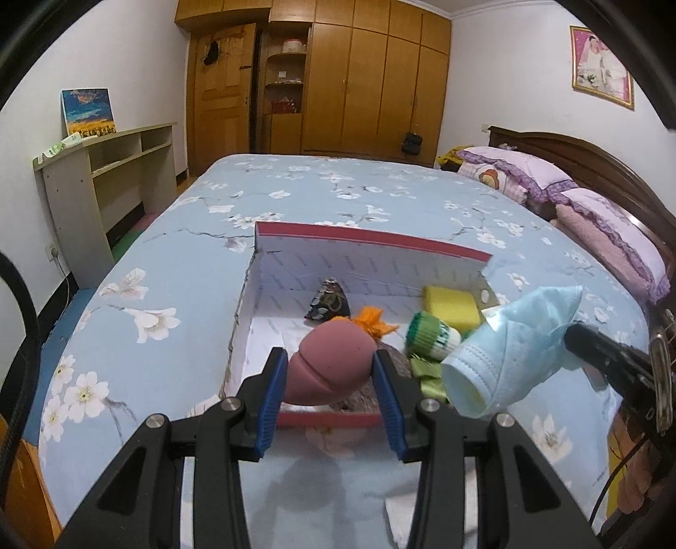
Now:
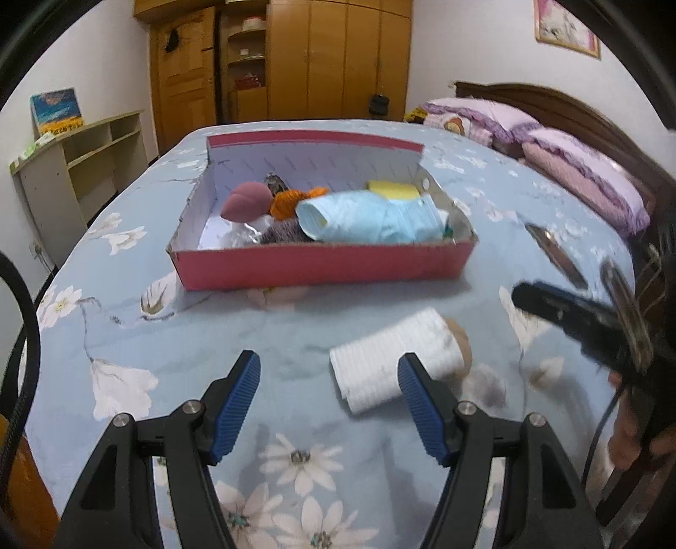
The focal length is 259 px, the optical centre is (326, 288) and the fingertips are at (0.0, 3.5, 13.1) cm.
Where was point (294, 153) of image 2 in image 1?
[355, 252]
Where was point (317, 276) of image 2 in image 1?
[376, 422]
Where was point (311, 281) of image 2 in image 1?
[369, 425]
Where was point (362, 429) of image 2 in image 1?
out of view
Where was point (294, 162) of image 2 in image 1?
[353, 261]
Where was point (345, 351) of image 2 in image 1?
[400, 503]
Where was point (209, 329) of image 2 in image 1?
[265, 473]
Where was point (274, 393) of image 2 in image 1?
[332, 533]
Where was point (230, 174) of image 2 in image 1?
[279, 266]
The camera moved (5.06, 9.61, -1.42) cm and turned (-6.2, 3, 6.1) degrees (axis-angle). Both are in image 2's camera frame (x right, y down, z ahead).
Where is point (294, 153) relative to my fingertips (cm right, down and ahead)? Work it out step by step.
Same point in image 1: (355, 252)
Lens distortion: too large to triangulate
Depth by eye: about 28.4 cm
Right of the camera: about -3.9 cm
Down from the camera: about -16.5 cm
From the fingertips = (right, down, depth) - fingertips = (-3.9, -16.5, 28.4) - (0.0, 3.5, 13.1) = (-3.9, -20.0, 15.3) cm
If I closed now, would that point be between the fingertips? no
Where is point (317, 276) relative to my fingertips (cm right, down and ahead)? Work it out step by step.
Same point in image 1: (376, 422)
Lens distortion: too large to triangulate
Depth by eye: about 21.6 cm
Right of the camera = (x - centre x) * depth / focal length = (317 - 326) * 21.6 / 259 = -0.8 cm
Down from the camera = (y - centre y) * depth / focal length = (276 - 288) * 21.6 / 259 = -1.0 cm
From the fingertips = (right, down, depth) - fingertips = (-0.8, -1.0, 21.6) - (0.0, 3.5, 13.1) = (-0.8, -4.5, 8.5) cm
If I closed now, would that point be between the fingertips? no
